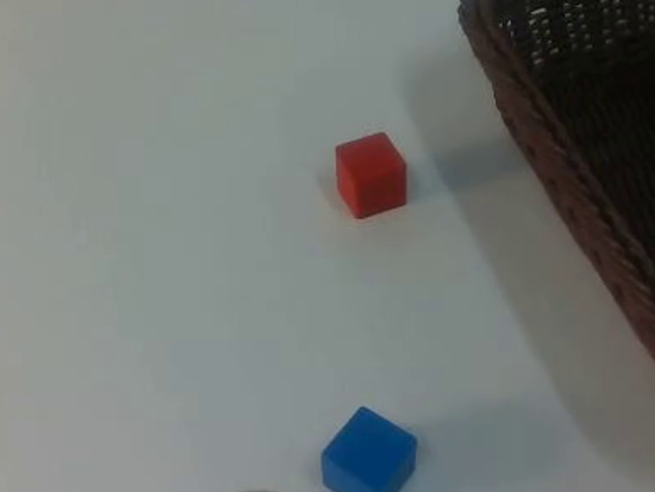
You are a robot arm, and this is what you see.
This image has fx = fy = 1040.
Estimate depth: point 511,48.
51.5 centimetres
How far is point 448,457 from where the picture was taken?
44.5 centimetres
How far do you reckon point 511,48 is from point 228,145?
16.6 centimetres
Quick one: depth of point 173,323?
50.0 centimetres
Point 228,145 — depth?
58.3 centimetres
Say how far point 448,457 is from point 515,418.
3.6 centimetres
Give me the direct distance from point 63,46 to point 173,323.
23.8 centimetres
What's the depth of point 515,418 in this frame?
45.8 centimetres
